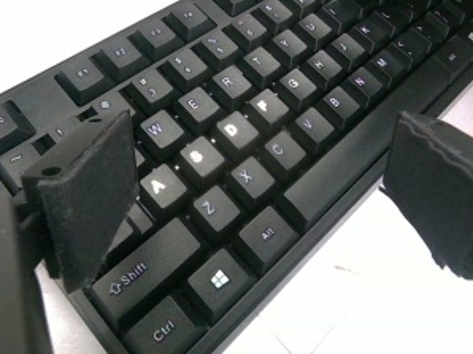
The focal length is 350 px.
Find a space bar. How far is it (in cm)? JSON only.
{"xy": [318, 189], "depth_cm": 13.8}
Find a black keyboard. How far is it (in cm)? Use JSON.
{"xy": [264, 76], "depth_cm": 15.3}
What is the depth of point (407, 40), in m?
0.177
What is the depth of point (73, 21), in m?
0.177
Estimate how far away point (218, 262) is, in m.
0.120
